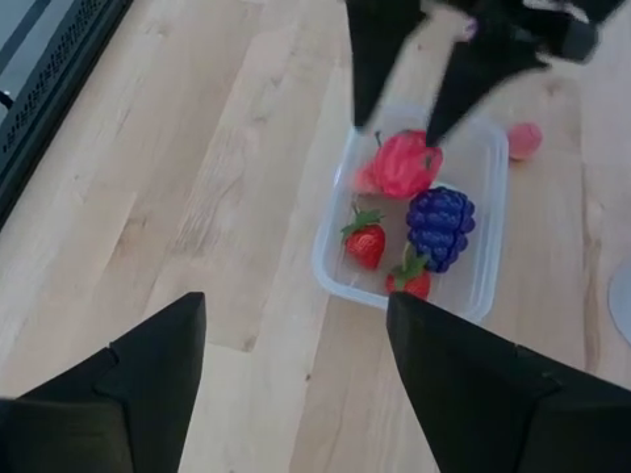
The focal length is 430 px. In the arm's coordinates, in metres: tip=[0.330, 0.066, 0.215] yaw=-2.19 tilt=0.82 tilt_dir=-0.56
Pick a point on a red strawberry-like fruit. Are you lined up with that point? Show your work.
Red strawberry-like fruit: pixel (364, 235)
Going straight down, the gripper lands at: (295, 408)
Error right in the picture ~ 0.057 m
Error up in the picture ~ 0.120 m
Picture right, in the arm's axes = (cos(yaw), sin(yaw)) = (cos(-2.19), sin(-2.19)) = (-0.580, -0.814)
Picture up, in the arm's axes = (-sin(yaw), cos(yaw)) = (0.814, -0.580)
Move = error right * picture right + error up * picture up = 0.057 * (-0.580, -0.814) + 0.120 * (0.814, -0.580) = (0.065, -0.116) m
Target = tip + move = (0.330, 0.066) + (0.065, -0.116) = (0.395, -0.050) m
Length of the move = sqrt(0.065**2 + (-0.116)**2) = 0.133 m
Lined up (within 0.02 m)? 0.133 >= 0.02, so no
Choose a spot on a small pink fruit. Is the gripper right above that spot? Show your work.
Small pink fruit: pixel (525, 133)
Going straight down, the gripper lands at: (295, 408)
Error right in the picture ~ 0.204 m
Error up in the picture ~ 0.214 m
Picture right, in the arm's axes = (cos(yaw), sin(yaw)) = (cos(-2.19), sin(-2.19)) = (-0.580, -0.814)
Picture up, in the arm's axes = (-sin(yaw), cos(yaw)) = (0.814, -0.580)
Move = error right * picture right + error up * picture up = 0.204 * (-0.580, -0.814) + 0.214 * (0.814, -0.580) = (0.056, -0.290) m
Target = tip + move = (0.330, 0.066) + (0.056, -0.290) = (0.386, -0.224) m
Length of the move = sqrt(0.056**2 + (-0.290)**2) = 0.295 m
Lined up (within 0.02 m)? 0.295 >= 0.02, so no
